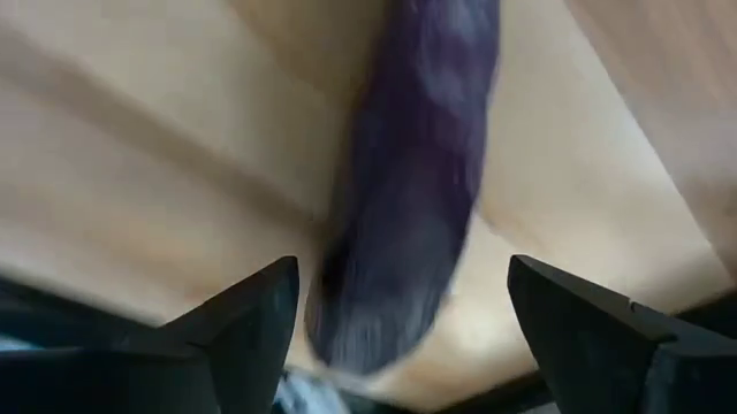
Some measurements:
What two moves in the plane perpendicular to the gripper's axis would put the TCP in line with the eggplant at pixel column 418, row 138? right by 0 mm, then up by 39 mm
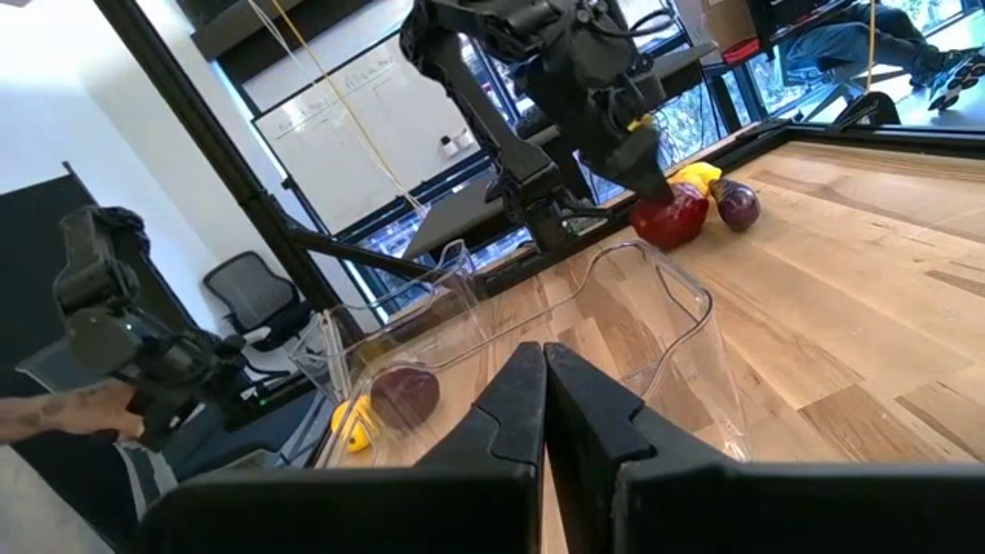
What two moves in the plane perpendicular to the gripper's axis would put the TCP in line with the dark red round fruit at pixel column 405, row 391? left by 113 mm, then down by 237 mm
